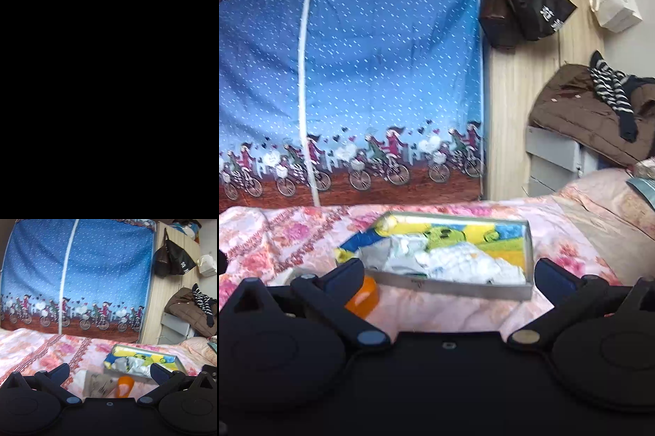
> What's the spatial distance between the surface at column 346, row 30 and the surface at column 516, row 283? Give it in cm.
Around 121.6 centimetres
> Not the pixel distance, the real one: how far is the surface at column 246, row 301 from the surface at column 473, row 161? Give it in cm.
Around 121.2 centimetres
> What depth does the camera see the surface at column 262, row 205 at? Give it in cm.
Around 111.8 centimetres
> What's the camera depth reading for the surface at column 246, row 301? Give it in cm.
Around 7.2 centimetres
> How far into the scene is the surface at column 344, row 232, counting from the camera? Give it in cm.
Around 62.7 centimetres
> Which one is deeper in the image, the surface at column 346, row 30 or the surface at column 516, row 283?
The surface at column 346, row 30
